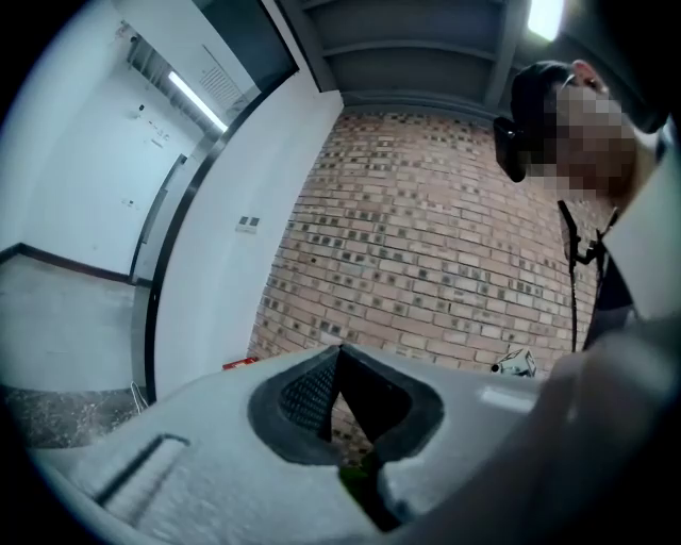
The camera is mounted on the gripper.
Query: Estimate depth: the rough brick wall at <447, 234>. I need it in inches.
Result: 26.9 inches
Query: Estimate depth: the spot at <352, 132>. I need it in inches.
Result: 39.4 inches
Query: What's the z-distance of the spot at <474, 293> from the camera, in inches?
Result: 23.5 inches
Query: What's the distance to the spot at <337, 332> from the camera position, in inches?
Result: 28.5 inches
Query: how far away is the spot at <237, 326> from the camera in this shot
I need it in inches.
Result: 31.6 inches
Query: Could you estimate how far the spot at <219, 235> is from the camera, in inches?
Result: 28.4 inches
Query: Work out whether the spot at <389, 328> or the spot at <306, 311> is the more distant one.
Result: the spot at <306, 311>
